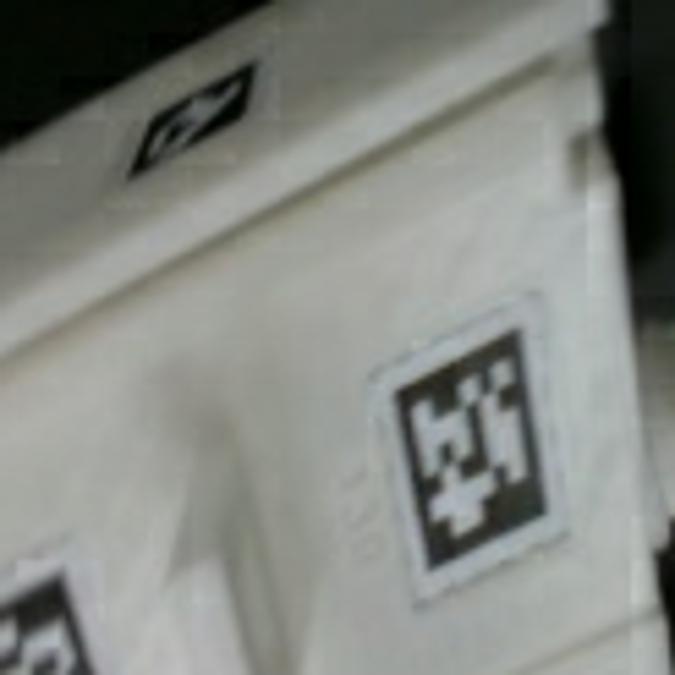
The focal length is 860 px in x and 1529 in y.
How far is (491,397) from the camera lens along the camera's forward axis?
12.9cm

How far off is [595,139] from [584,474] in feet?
0.099

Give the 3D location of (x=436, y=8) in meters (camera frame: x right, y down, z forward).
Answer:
(0.015, -0.028, 0.133)

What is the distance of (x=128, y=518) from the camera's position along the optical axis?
136 millimetres

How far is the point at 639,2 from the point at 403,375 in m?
0.078

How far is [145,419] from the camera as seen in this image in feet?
0.432

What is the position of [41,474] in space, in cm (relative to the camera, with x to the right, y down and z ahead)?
(-4.4, 1.2, 13.4)

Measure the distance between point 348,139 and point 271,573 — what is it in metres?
0.041

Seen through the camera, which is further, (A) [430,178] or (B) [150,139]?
(B) [150,139]

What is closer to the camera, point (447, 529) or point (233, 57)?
point (447, 529)

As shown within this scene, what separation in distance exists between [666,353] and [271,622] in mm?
78

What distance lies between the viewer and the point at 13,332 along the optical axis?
13.1cm

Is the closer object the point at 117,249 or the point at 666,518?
the point at 117,249

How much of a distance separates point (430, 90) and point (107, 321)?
1.99 inches

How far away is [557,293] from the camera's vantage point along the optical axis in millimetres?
125

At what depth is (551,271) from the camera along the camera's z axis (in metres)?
0.124

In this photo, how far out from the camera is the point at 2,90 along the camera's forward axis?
7.07 inches

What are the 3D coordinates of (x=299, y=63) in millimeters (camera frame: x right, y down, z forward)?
(-6, -25, 144)

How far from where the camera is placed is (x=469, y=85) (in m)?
0.118

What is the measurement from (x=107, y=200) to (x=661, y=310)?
4.64 inches

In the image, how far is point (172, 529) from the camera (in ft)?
0.446
